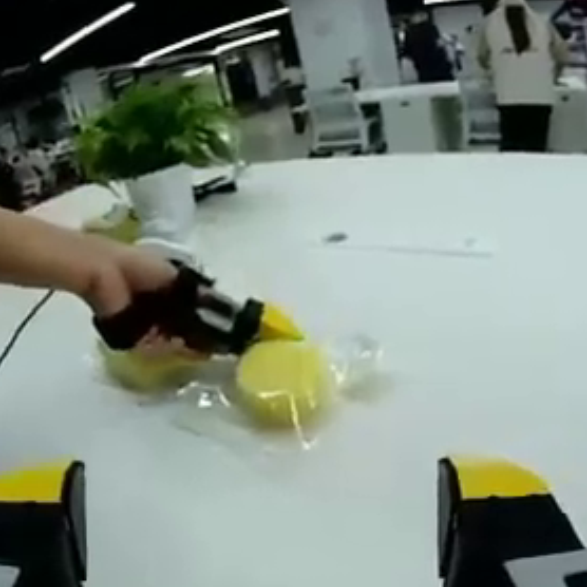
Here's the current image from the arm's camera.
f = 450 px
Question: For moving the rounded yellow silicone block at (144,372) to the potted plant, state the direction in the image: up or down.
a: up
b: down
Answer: a

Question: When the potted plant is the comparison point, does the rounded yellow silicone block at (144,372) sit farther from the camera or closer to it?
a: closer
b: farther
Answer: a

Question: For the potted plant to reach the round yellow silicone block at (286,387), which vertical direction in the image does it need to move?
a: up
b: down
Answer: b

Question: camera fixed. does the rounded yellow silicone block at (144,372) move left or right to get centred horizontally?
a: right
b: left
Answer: a

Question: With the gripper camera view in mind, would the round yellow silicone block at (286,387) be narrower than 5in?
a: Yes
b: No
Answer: a

